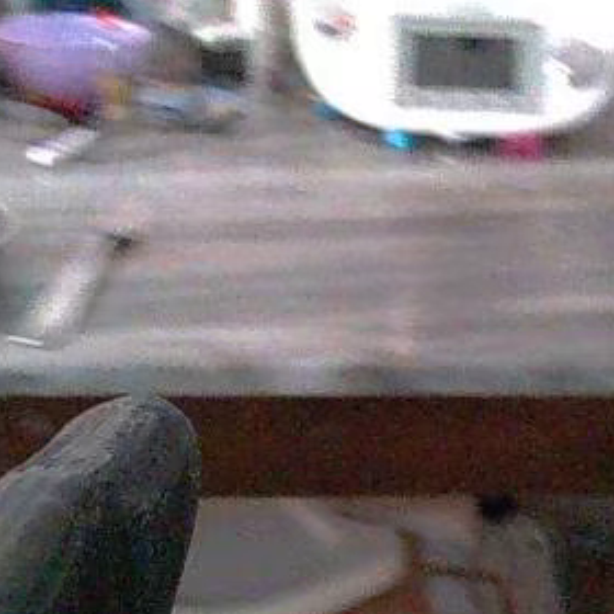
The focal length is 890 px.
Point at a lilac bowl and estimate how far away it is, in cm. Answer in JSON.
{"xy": [58, 55], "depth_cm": 75.8}
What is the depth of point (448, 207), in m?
0.577
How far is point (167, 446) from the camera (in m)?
0.093
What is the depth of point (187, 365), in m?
0.374
